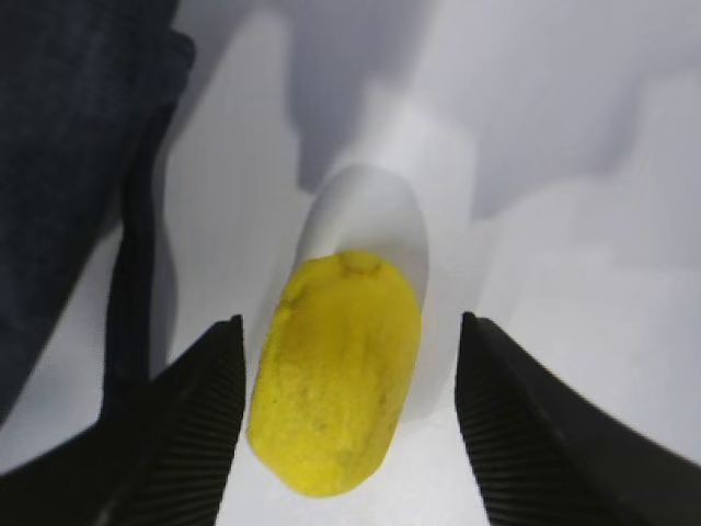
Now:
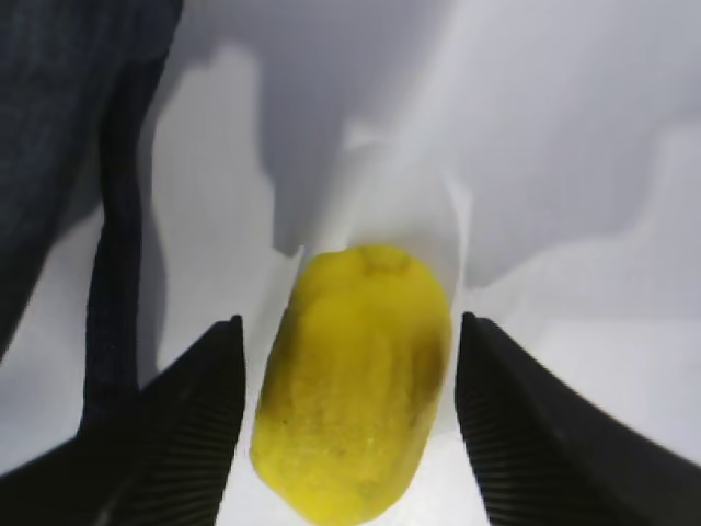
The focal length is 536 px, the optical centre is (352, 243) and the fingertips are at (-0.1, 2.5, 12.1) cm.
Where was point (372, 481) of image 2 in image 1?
[348, 450]
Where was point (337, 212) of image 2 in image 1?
[324, 224]
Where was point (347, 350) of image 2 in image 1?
[327, 338]
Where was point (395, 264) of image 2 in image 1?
[369, 267]
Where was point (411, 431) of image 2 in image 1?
[381, 407]
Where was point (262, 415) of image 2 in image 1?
[256, 396]
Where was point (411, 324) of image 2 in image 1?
[381, 317]
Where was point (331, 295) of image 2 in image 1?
[313, 293]
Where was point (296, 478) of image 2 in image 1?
[284, 450]
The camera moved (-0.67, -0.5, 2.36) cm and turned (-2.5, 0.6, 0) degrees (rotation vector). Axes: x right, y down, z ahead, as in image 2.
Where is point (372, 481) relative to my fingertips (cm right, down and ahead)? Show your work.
Match in image 1: (348, 450)
Lens distortion: small
Corrected for the turn = (348, 450) rotated by (2.5, -0.6, 0) degrees = (342, 424)
Shift in y = 424 - 481 = -57 px
Pixels from centre = 424 - 243 = 181 px
Depth = (focal length × move down - pixels from centre × move ahead) / shift = (536 × (-0.5) - 181 × 2.36) / (-57) = (-268 - 427.16) / (-57) = -695.16 / (-57) = 12.2 cm
Right of the camera = (x - centre x) × depth / focal length = (372 - 352) × 12.2 / 536 = 0.5 cm
Down from the camera = (y - centre y) × depth / focal length = (481 - 243) × 12.2 / 536 = 5.4 cm
Offset = (right, down, depth) - fingertips = (0.5, 5.4, 12.2) - (-0.1, 2.5, 12.1) = (0.6, 2.9, 0.1) cm
Between the fingers? no
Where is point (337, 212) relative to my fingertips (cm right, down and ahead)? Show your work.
Match in image 1: (324, 224)
Lens distortion: small
Corrected for the turn = (324, 224) rotated by (2.5, -0.6, 0) degrees = (318, 201)
Shift in x = 318 - 337 = -19 px
Pixels from centre = 318 - 352 = -34 px
Depth = (focal length × move right - pixels from centre × move ahead) / shift = (536 × (-0.67) - (-34) × 2.36) / (-19) = (-359.12 - (-80.24)) / (-19) = -278.88 / (-19) = 14.7 cm
Right of the camera = (x - centre x) × depth / focal length = (337 - 352) × 14.7 / 536 = -0.4 cm
Down from the camera = (y - centre y) × depth / focal length = (212 - 243) × 14.7 / 536 = -0.9 cm
Offset = (right, down, depth) - fingertips = (-0.4, -0.9, 14.7) - (-0.1, 2.5, 12.1) = (-0.3, -3.4, 2.6) cm
Between the fingers? no
